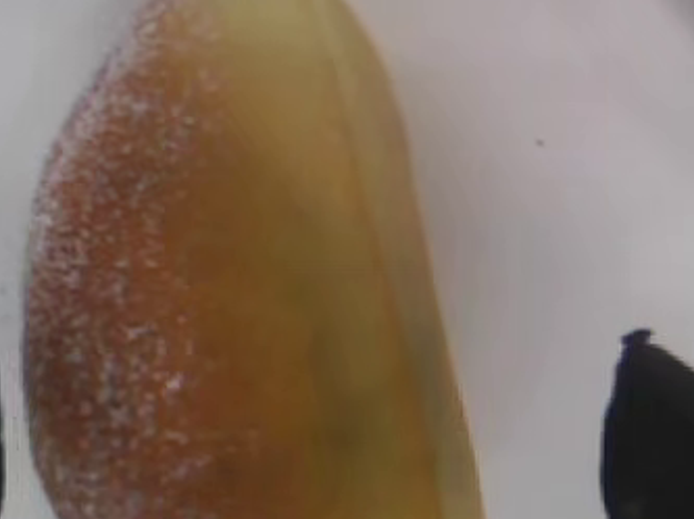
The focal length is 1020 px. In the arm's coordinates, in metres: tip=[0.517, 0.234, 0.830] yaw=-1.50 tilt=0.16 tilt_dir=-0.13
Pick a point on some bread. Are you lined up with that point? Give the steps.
Bread: pixel (253, 349)
Going straight down, the gripper lands at: (300, 391)
Error right in the image ≈ -0.006 m
Error up in the image ≈ 0.005 m
Image right, in the arm's axes = (cos(yaw), sin(yaw)) = (cos(-1.50), sin(-1.50)) = (0.071, -0.997)
Image up, in the arm's axes = (-sin(yaw), cos(yaw)) = (0.997, 0.071)
Move = error right × image right + error up × image up = -0.006 × (0.071, -0.997) + 0.005 × (0.997, 0.071) = (0.005, 0.006) m
Goal = tip + move = (0.517, 0.234) + (0.005, 0.006) = (0.522, 0.240) m
Length of the move = √(0.005² + 0.006²) = 0.008 m
Lined up (within 0.02 m)? 0.008 < 0.02, so yes
